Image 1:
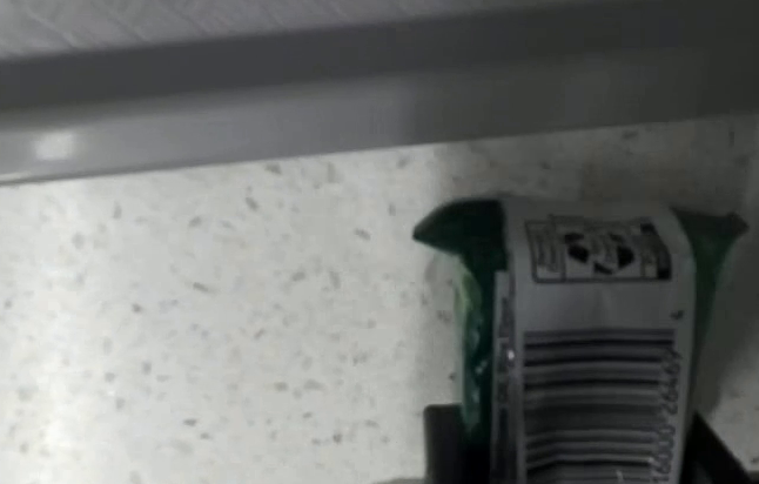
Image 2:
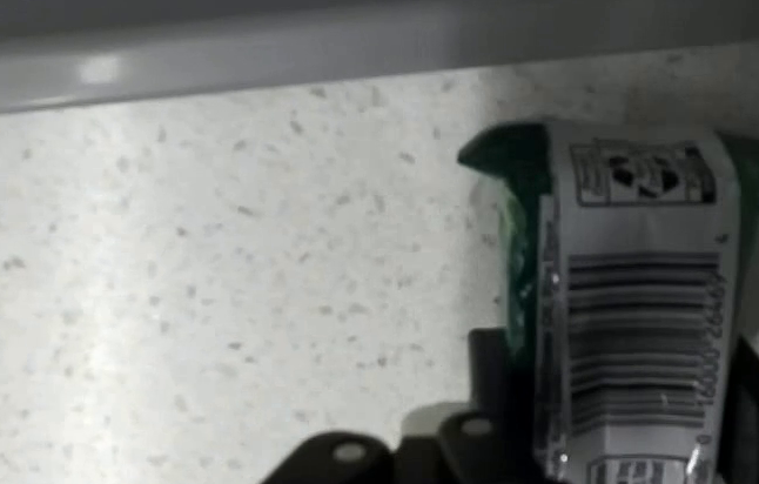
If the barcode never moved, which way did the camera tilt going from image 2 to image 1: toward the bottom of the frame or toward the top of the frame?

Toward the top of the frame

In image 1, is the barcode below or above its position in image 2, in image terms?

Below

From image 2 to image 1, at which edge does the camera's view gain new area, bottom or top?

Top

